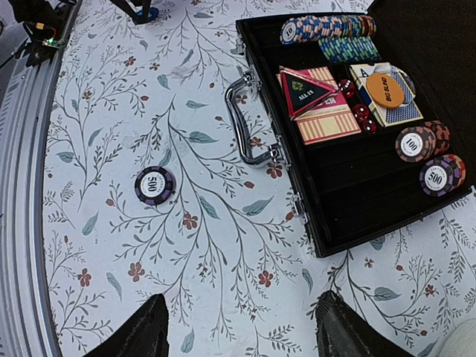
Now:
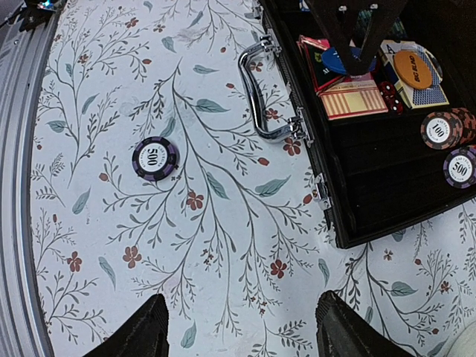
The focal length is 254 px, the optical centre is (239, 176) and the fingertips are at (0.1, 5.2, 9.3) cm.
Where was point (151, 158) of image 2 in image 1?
[151, 185]
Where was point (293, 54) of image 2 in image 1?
[271, 87]
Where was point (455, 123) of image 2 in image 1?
[428, 135]
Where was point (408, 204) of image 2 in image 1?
[385, 214]
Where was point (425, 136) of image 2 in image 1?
[399, 151]
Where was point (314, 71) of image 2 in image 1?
[290, 99]
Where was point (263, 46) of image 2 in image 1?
[246, 81]
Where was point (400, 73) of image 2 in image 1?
[372, 95]
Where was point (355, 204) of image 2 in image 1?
[332, 218]
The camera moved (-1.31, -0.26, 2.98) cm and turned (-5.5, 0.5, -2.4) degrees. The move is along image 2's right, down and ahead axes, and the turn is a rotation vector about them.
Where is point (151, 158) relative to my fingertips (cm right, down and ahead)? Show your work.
Match in image 1: (151, 185)
Lens distortion: small
Without the rotation = (151, 185) rotated by (5.5, -0.5, 2.4) degrees = (149, 157)
Shift in x = 149 − 151 = -2 px, too small to triangulate
Depth ≈ 21.0 cm
Right of the camera ≈ -7.5 cm
Down from the camera ≈ -1.6 cm
Offset = (right, down, depth) − fingertips = (-7.5, -1.6, 21.0) − (0.1, 5.2, 9.3) = (-7.6, -6.8, 11.7) cm
Would closing now pinch that exact spot? no
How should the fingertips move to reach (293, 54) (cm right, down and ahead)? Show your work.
Match in image 1: (271, 87)
Lens distortion: too large to triangulate
Depth ≈ 20.2 cm
Right of the camera ≈ 4.8 cm
Down from the camera ≈ -10.7 cm
Offset = (right, down, depth) − fingertips = (4.8, -10.7, 20.2) − (0.1, 5.2, 9.3) = (4.7, -15.9, 10.9) cm
Would closing now pinch that exact spot? no
